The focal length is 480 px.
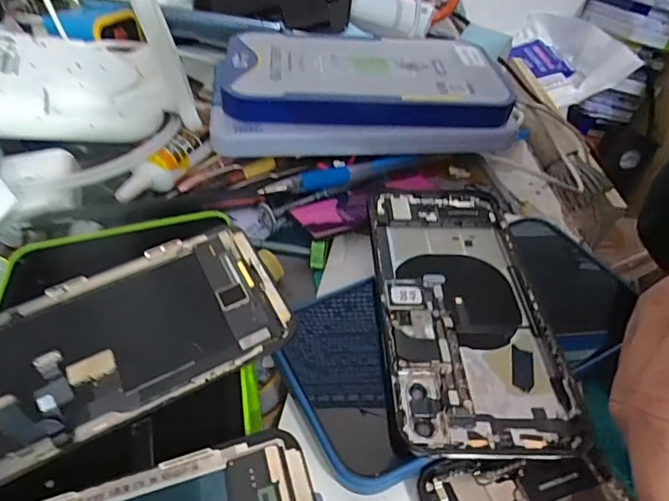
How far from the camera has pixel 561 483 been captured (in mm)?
174

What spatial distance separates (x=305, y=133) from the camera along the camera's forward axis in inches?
11.07

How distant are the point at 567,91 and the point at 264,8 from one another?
642 mm

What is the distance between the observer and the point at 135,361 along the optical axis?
6.46 inches

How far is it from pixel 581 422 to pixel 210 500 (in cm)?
13.2

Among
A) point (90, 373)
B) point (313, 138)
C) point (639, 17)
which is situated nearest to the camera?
point (90, 373)

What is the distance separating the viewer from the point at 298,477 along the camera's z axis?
136 mm

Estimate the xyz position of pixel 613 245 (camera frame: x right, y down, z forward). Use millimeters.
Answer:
(483, -8, 857)

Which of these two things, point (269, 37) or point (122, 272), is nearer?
point (122, 272)

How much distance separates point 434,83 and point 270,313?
198 millimetres

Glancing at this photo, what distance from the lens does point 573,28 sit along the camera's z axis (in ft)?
3.044

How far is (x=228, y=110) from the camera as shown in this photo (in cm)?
27.7

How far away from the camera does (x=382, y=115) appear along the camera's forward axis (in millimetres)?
283

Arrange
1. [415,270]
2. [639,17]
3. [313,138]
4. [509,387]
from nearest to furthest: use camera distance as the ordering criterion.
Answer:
1. [509,387]
2. [415,270]
3. [313,138]
4. [639,17]

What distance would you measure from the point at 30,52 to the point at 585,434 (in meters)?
0.344

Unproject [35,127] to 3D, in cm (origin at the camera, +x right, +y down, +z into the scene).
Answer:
(-16.5, -6.8, 25.2)

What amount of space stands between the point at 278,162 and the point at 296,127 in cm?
2.6

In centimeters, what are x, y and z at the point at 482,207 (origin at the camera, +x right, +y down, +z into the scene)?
(7.9, -2.3, 26.1)

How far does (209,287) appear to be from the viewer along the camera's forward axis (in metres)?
0.184

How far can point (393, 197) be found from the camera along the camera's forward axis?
10.22 inches

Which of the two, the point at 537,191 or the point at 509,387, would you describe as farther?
the point at 537,191

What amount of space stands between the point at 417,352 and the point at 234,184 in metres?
0.155

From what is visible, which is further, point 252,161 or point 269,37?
point 269,37
